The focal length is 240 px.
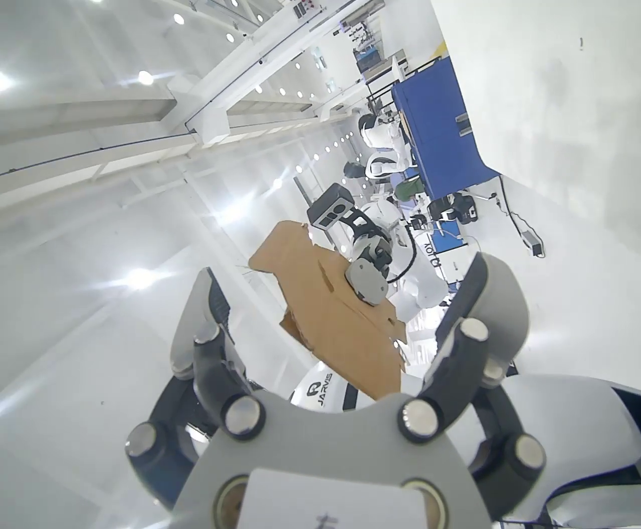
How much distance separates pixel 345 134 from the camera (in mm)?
7033

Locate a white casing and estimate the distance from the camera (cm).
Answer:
(321,388), 49.1 cm

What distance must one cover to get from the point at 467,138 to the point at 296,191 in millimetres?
5093

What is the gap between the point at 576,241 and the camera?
46.97 inches

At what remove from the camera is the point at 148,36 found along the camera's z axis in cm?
314.8

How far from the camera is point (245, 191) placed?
4650mm

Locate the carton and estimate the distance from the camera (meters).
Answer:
[341, 321], 0.235 meters

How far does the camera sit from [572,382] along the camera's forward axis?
39.0cm

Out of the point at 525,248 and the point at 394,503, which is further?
the point at 525,248

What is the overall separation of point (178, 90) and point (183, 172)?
1262mm

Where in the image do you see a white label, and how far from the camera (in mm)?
(326, 507), 46 mm

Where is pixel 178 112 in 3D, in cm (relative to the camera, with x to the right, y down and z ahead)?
(-227.7, -244.5, 364.9)

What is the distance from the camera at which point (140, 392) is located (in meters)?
2.861

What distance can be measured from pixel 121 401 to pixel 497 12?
157.18 inches

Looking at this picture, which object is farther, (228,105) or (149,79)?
(228,105)

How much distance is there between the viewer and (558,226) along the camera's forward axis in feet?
4.215

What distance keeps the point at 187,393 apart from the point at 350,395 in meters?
0.464

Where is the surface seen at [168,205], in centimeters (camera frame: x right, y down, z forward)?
(-226.7, -88.7, 353.9)

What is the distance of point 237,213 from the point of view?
439.6 centimetres

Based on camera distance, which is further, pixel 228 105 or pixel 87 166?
pixel 228 105
